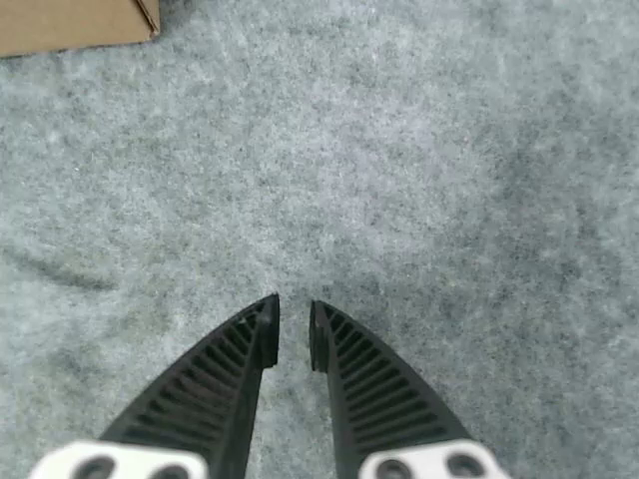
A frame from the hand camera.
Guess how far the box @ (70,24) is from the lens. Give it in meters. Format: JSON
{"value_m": 0.147}

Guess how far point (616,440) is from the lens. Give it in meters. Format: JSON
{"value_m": 0.136}

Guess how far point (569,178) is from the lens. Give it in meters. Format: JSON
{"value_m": 0.149}

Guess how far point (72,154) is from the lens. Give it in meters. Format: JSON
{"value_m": 0.157}

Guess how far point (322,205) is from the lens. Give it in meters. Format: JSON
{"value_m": 0.151}

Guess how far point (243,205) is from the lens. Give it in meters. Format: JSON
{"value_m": 0.152}

